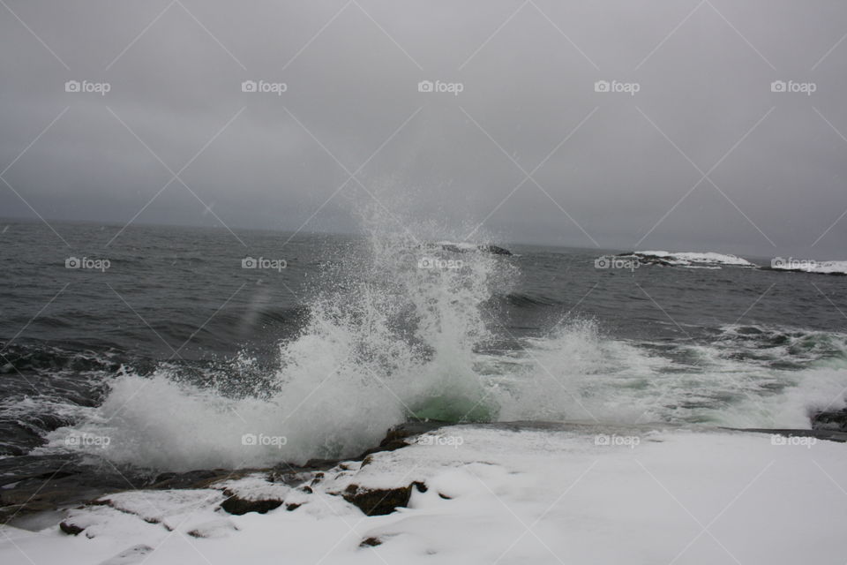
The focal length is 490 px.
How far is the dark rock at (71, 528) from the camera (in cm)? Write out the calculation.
Opposite edges: (58, 524), (83, 531)
Actual size ≈ 23.2 cm
Size in pixels = √((83 - 58)² + (531 - 524)²) = 26 px
Distance from the camera = focal length · actual size / size in pixels = 490 · 23.2 / 26 = 437.2 cm
